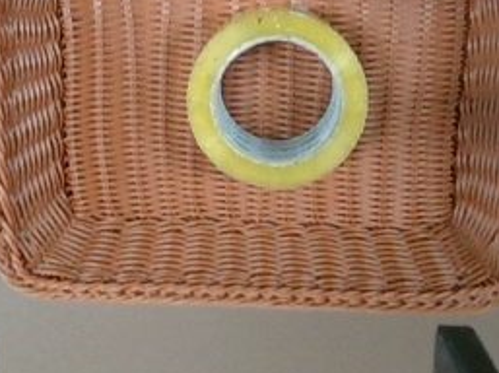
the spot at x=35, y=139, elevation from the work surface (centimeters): 2.8
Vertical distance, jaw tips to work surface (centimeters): 36.4
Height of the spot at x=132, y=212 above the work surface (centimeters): 0.0
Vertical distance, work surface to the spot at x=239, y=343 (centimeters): 0.0
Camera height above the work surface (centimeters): 51.5
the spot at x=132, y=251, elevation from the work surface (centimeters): 2.9
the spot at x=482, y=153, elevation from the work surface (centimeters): 2.7
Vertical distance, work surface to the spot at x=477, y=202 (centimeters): 2.5
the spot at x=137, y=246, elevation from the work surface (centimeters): 2.5
